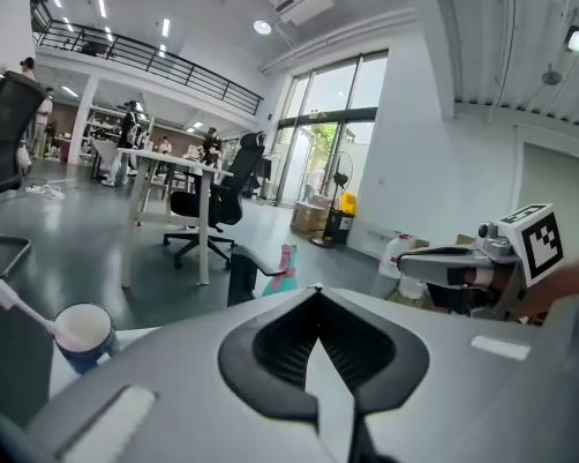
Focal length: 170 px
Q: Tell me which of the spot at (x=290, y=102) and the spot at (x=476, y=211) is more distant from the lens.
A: That would be the spot at (x=290, y=102).
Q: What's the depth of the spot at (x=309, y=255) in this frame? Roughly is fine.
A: Around 2.1 m.
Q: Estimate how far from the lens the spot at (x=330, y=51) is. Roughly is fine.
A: Depth: 3.0 m.
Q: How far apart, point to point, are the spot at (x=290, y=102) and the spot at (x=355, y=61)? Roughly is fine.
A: roughly 2.4 m
